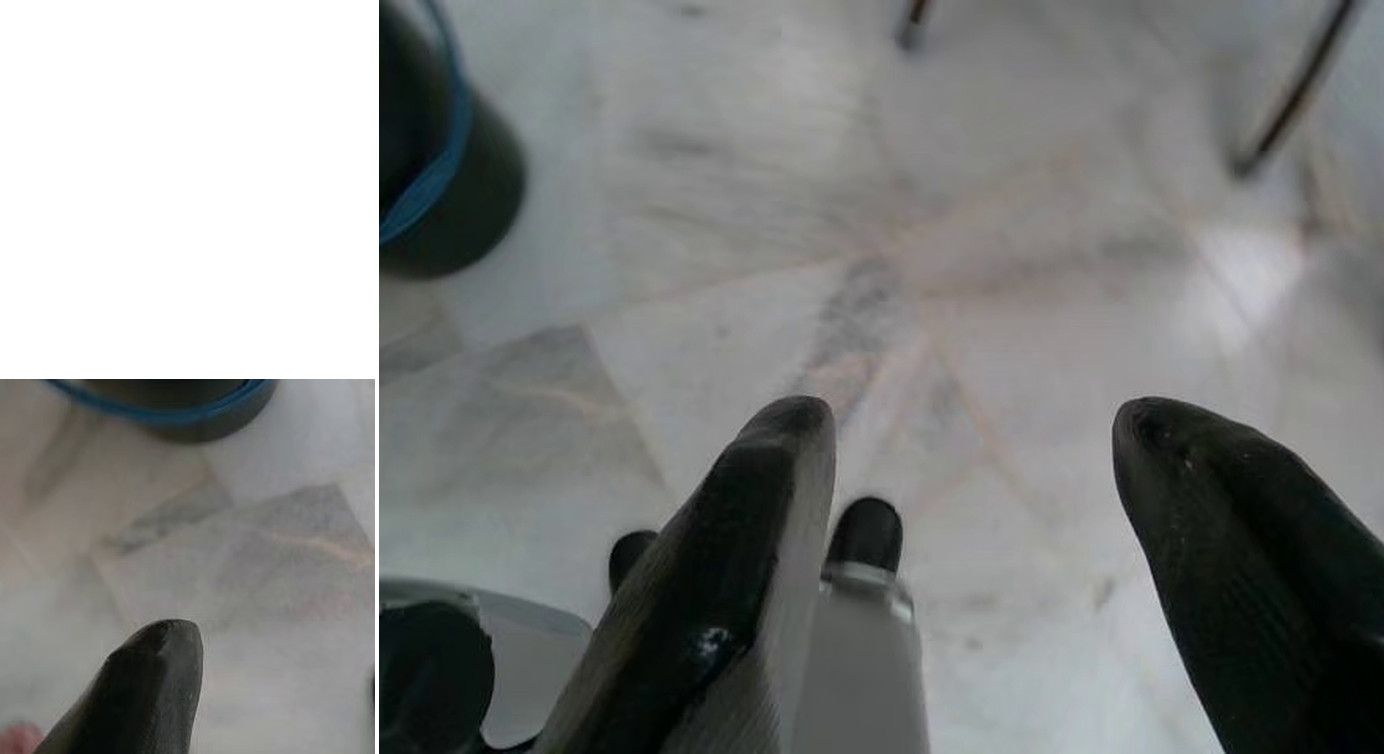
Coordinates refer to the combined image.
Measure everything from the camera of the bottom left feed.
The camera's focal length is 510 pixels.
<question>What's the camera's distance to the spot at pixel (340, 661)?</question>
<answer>0.617m</answer>
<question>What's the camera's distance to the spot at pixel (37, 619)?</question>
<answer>0.737m</answer>
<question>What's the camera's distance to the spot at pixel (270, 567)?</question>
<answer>0.653m</answer>
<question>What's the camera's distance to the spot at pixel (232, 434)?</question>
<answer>0.684m</answer>
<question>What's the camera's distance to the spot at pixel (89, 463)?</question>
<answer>0.736m</answer>
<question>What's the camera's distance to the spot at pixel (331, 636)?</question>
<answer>0.623m</answer>
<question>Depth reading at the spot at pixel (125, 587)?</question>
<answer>0.706m</answer>
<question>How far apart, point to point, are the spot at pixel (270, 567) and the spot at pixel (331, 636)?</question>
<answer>0.119m</answer>
